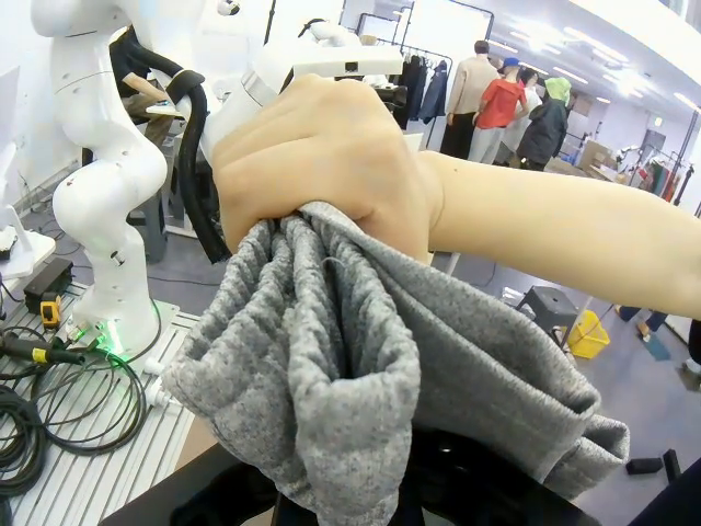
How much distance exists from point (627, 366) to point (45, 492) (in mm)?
3022

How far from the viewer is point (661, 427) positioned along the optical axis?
5.824 ft

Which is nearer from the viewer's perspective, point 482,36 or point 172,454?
point 172,454

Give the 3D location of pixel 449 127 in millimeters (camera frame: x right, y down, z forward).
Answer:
(1070, -1576, 4040)

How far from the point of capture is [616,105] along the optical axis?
452.3 centimetres

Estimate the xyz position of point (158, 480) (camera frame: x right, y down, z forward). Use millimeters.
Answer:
(-308, 331, 523)

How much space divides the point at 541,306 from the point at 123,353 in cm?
191.4

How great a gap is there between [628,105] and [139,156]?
6236mm

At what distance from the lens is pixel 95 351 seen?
652 millimetres

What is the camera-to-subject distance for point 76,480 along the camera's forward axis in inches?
18.41

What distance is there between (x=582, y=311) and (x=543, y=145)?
202.8 centimetres

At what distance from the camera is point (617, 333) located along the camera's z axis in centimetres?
257.7

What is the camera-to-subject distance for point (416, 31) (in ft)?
12.34

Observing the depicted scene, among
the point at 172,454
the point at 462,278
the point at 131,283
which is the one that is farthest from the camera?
the point at 462,278

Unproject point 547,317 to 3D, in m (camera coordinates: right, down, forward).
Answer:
(1.023, 0.231, 1.899)

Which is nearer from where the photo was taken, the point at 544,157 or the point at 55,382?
the point at 55,382

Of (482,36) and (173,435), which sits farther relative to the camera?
(482,36)

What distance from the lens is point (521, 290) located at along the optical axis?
8.901ft

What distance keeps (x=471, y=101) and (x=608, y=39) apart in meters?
2.19

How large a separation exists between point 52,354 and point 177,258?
6.261ft

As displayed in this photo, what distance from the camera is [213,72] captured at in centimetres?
216.9

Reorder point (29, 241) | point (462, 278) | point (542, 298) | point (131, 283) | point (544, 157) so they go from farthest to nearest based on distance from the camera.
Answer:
point (544, 157)
point (462, 278)
point (542, 298)
point (29, 241)
point (131, 283)

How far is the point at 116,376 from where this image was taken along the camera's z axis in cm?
65.4
